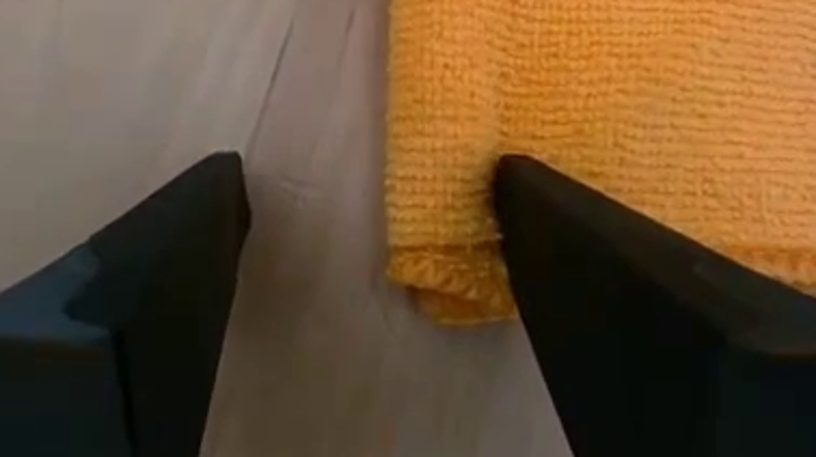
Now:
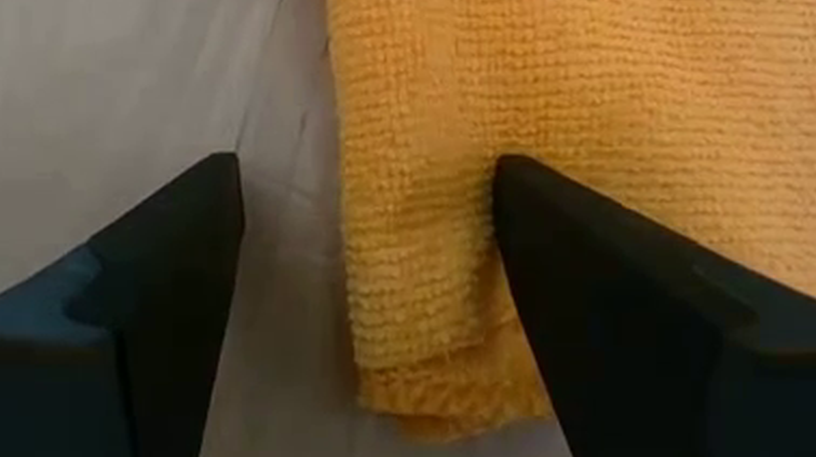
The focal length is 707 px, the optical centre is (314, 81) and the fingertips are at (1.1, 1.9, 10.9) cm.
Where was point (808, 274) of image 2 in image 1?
out of view
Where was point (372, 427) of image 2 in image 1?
[405, 311]
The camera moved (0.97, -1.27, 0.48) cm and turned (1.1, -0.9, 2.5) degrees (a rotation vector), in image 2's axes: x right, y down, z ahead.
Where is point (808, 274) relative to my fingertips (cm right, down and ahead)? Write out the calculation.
Match in image 1: out of view, so can't triangulate
Estimated depth ≈ 10.5 cm
Right of the camera = (x - centre x) · depth / focal length = (808 - 314) · 10.5 / 707 = 7.3 cm
Down from the camera = (y - centre y) · depth / focal length = (274 - 81) · 10.5 / 707 = 2.9 cm
Offset = (right, down, depth) - fingertips = (7.3, 2.9, 10.5) - (1.1, 1.9, 10.9) = (6.2, 1.0, -0.4) cm
Would closing now pinch that exact spot? no
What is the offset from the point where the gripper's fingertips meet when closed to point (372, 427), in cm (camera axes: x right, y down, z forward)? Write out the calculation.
Match in image 1: (405, 311)
Lens distortion: small
Corrected for the turn = (405, 311) rotated by (-1.1, 0.9, -2.5) degrees = (427, 322)
Disparity in y = 322 - 427 = -105 px
Pixels from centre = 322 - 81 = 241 px
Depth = (focal length · move down - pixels from centre · move ahead) / disparity = (707 · (-1.27) - 241 · 0.48) / (-105) = (-897.89 - 115.68) / (-105) = -1013.57 / (-105) = 9.7 cm
Right of the camera = (x - centre x) · depth / focal length = (372 - 314) · 9.7 / 707 = 0.8 cm
Down from the camera = (y - centre y) · depth / focal length = (427 - 81) · 9.7 / 707 = 4.7 cm
Offset = (right, down, depth) - fingertips = (0.8, 4.7, 9.7) - (1.1, 1.9, 10.9) = (-0.3, 2.8, -1.2) cm
Would closing now pinch that exact spot? no
